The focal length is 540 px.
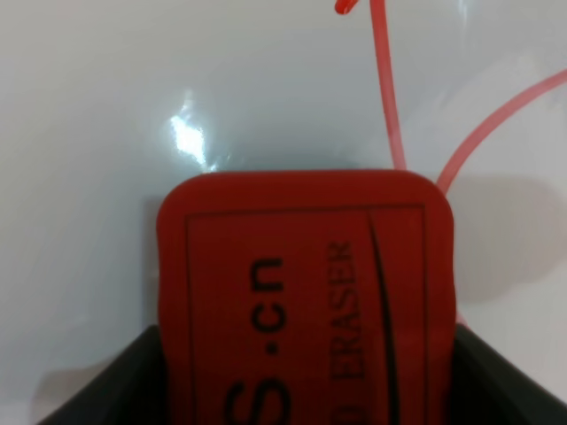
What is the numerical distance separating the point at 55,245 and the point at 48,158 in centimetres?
1.9

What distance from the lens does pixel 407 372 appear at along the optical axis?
0.319 ft

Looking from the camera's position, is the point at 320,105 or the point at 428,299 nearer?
the point at 428,299

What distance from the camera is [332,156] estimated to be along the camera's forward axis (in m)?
0.124

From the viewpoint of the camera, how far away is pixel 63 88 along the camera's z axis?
11.7cm

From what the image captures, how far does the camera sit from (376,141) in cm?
12.4

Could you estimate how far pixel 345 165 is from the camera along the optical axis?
12.5 cm

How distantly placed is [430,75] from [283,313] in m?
0.065

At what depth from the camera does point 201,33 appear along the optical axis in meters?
0.118

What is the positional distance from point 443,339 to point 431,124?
5.0 cm

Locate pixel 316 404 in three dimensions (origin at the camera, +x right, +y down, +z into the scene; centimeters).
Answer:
(0.6, 3.5, 9.7)

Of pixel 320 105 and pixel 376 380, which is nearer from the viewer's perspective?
pixel 376 380

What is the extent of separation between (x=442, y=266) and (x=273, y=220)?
0.103 feet

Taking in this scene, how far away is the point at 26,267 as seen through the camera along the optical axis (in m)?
0.120

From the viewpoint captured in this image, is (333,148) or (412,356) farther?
(333,148)

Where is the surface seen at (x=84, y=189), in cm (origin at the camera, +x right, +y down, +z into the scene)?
(-4.4, -0.5, 12.0)

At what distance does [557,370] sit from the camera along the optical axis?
0.444ft

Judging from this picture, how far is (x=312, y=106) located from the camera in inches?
4.80

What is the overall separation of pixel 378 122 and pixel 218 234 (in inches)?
2.01

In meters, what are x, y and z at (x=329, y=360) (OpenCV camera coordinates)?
(0.008, 0.027, 0.096)

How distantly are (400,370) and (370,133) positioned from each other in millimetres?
54
